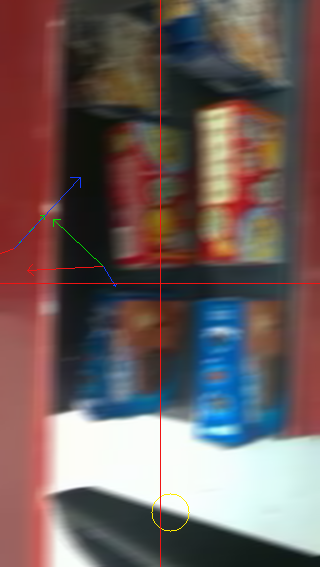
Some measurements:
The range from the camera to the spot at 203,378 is 541 mm.
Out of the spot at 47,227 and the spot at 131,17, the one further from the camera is the spot at 131,17.
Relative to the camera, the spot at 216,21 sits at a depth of 518 mm.
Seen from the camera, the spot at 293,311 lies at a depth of 565 mm.
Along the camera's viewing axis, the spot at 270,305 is 555 mm out.
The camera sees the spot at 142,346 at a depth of 544 mm.
